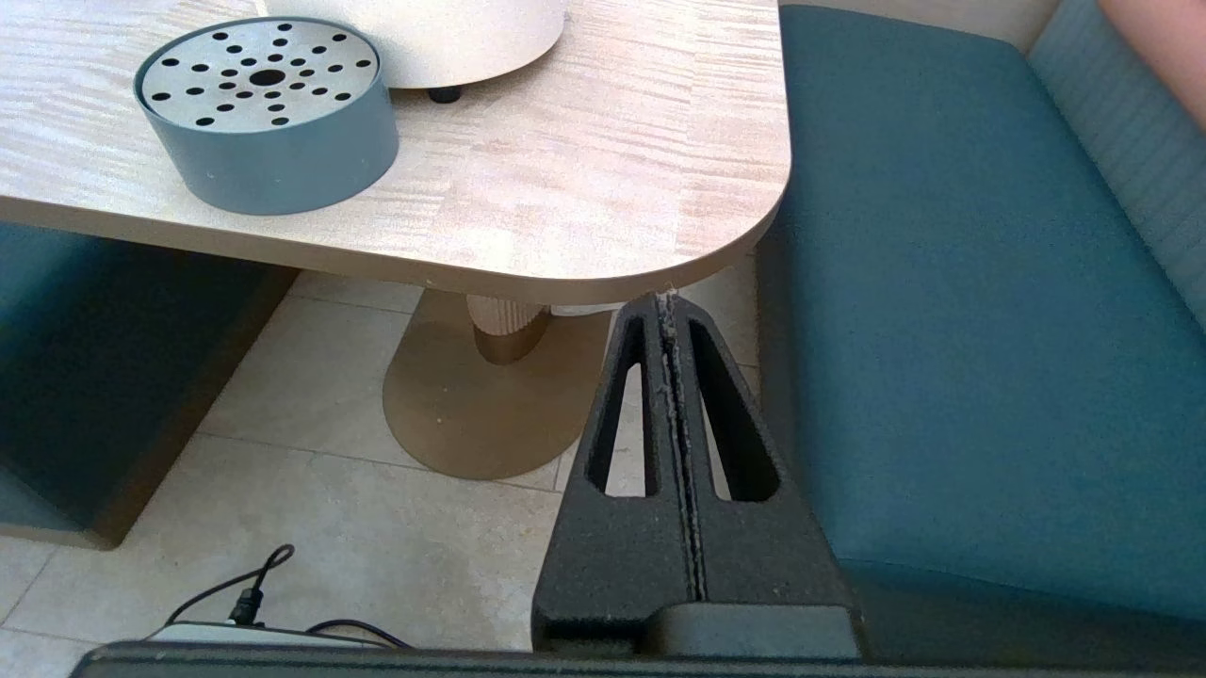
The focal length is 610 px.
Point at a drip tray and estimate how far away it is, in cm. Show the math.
Position in the image: (268, 112)
Opposite edges: (159, 140), (387, 90)
Span in pixels = √((387 - 159)² + (140 - 90)²) = 233 px
True span ≈ 11.5 cm
Distance = focal length · true span / span in pixels = 610 · 11.5 / 233 = 30.1 cm
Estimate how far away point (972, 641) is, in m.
0.656
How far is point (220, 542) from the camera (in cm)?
90.4
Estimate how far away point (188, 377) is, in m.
0.947
